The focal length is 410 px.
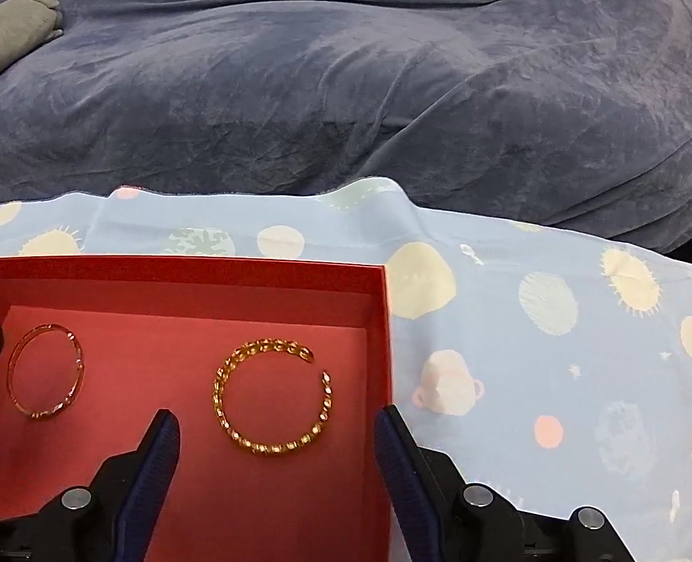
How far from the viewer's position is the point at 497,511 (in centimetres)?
7.2

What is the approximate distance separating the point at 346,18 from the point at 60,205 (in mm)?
670

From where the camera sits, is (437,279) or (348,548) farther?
(437,279)

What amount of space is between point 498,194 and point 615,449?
61.1cm

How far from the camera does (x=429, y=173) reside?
70.5 cm

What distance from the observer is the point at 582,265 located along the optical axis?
0.269m

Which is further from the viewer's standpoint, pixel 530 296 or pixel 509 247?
pixel 509 247

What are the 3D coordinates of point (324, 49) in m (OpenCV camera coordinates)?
(-0.021, -0.389, 0.607)

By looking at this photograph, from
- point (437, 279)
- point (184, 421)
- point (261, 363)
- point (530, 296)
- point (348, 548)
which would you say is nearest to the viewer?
point (348, 548)

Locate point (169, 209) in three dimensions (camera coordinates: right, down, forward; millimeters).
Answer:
(-123, -53, 266)

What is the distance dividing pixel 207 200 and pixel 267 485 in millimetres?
197

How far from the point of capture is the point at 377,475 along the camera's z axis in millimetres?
156

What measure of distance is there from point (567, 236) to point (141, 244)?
1.023 feet

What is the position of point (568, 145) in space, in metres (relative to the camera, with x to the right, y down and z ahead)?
(0.412, -0.249, 0.638)

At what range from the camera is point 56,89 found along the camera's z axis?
0.579 metres

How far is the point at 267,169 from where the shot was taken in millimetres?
702

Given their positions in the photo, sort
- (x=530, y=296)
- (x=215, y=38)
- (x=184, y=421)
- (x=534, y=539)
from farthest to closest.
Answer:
(x=215, y=38) > (x=530, y=296) > (x=184, y=421) > (x=534, y=539)

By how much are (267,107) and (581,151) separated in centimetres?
56.3

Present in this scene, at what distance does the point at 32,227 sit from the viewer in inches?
10.02

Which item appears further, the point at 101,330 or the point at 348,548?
the point at 101,330

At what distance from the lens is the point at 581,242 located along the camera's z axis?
0.284 meters

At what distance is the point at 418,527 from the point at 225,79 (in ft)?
2.223

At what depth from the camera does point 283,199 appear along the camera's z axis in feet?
0.924
